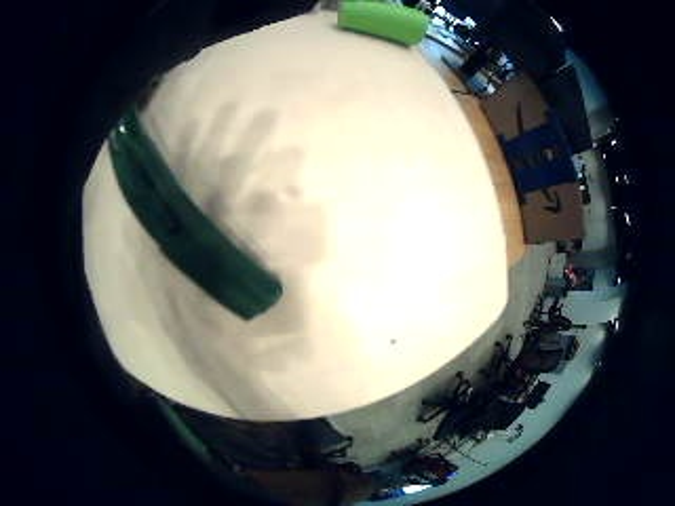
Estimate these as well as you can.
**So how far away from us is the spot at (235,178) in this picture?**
7.3 cm.

